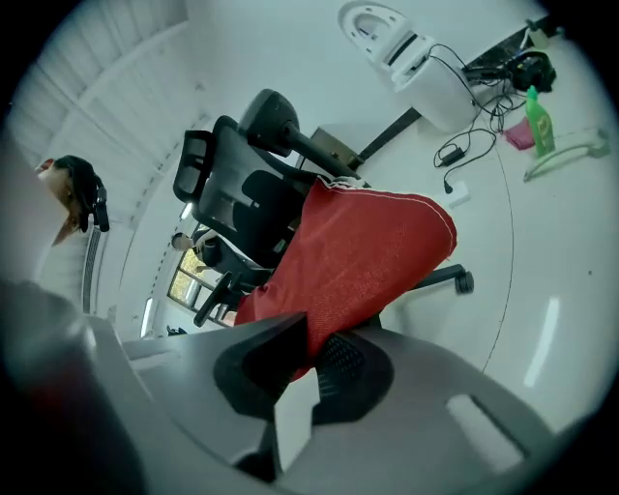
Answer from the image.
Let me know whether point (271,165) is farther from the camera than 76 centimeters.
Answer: Nope.
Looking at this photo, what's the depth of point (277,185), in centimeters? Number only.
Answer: 49.1
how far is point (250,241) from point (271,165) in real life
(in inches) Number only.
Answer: 12.5
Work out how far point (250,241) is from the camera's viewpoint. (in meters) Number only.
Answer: 0.596
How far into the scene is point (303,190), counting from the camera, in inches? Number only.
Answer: 19.5
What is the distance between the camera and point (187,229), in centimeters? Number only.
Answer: 314.6
